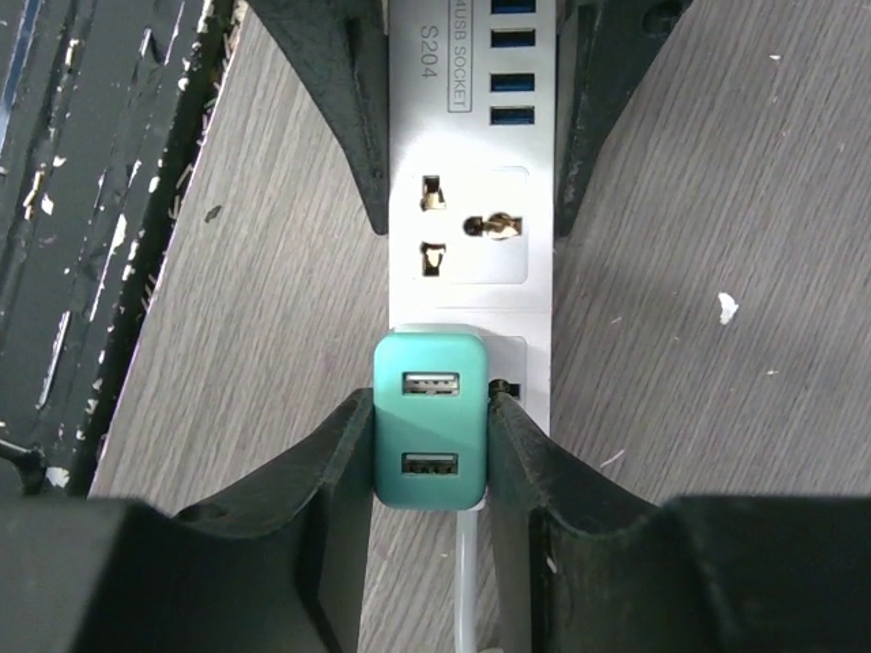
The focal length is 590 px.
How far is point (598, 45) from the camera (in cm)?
12.6
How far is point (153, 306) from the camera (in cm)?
21.5
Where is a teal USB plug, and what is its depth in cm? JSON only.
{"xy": [429, 373], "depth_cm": 13.1}
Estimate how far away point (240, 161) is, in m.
0.207
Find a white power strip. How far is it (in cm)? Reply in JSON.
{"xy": [474, 46], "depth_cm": 16.8}
